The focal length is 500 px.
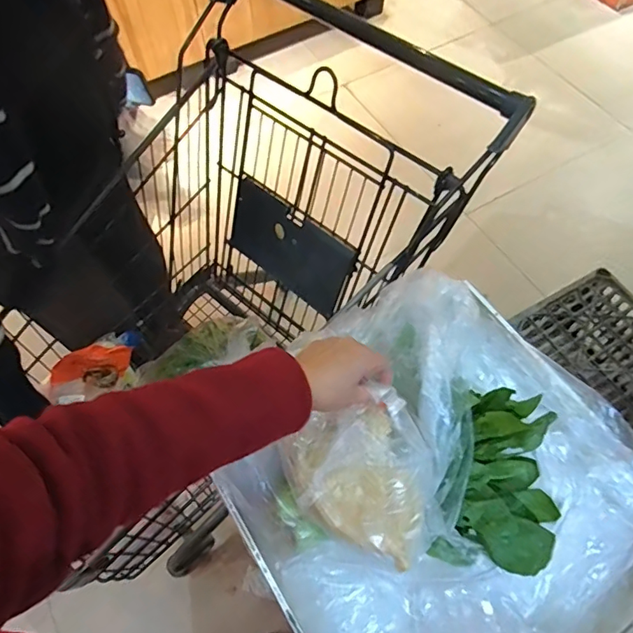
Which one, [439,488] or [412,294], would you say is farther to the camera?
[412,294]

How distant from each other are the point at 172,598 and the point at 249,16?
2102 millimetres

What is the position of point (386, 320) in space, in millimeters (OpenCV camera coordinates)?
(83, 5, 593)

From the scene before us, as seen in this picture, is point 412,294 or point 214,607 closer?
point 412,294

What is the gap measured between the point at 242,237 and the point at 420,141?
1.454 metres

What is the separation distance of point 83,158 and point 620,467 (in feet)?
2.966

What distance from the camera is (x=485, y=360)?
2.078ft

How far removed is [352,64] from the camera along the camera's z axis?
7.459 feet

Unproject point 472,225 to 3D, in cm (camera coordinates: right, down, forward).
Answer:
(53.9, -31.3, 172.6)

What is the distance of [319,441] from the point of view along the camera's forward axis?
1.750ft

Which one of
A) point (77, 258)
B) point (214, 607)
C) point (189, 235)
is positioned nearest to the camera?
point (77, 258)

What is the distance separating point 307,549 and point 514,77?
7.374 ft

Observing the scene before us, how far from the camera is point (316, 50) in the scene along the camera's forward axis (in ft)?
7.551

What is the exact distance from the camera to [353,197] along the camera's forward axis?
2.557 feet

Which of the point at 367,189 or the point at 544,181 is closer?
the point at 367,189

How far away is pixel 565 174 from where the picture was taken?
74.58 inches

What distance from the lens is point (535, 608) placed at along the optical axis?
541mm

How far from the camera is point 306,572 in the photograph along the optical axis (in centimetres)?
54.2

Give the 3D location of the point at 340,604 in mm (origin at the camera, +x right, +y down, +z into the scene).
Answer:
(25, 303, 526)

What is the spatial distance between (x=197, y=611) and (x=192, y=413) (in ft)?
3.516

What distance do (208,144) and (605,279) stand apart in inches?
41.07

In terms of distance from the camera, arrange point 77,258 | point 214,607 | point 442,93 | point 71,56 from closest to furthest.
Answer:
point 71,56 → point 77,258 → point 214,607 → point 442,93

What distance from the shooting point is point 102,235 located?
0.858m
